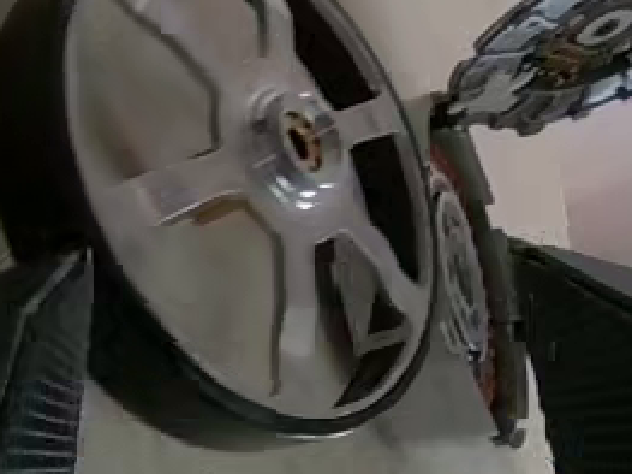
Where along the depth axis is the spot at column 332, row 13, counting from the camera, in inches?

6.8 inches

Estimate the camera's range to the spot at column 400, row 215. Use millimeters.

178 millimeters

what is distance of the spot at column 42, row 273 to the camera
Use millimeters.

102 millimeters

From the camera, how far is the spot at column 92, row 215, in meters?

0.114 meters

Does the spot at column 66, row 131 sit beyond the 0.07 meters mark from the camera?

yes

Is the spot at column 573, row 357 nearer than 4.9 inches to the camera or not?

yes

